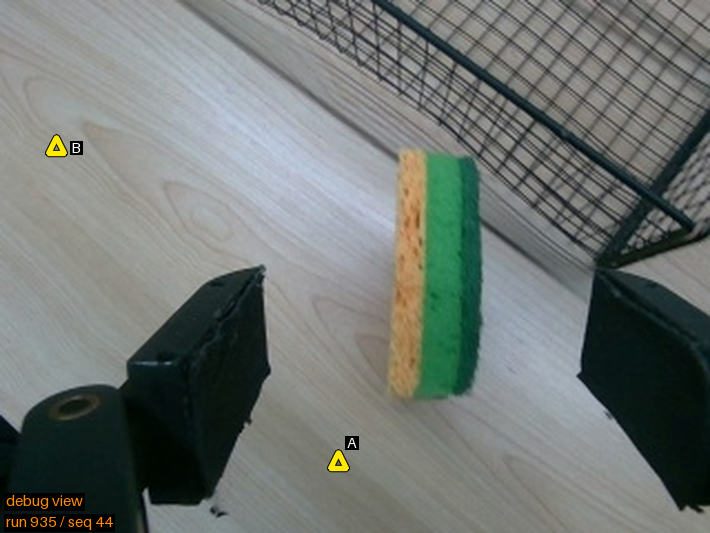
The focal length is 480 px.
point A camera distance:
23 cm
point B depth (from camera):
26 cm
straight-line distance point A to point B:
22 cm
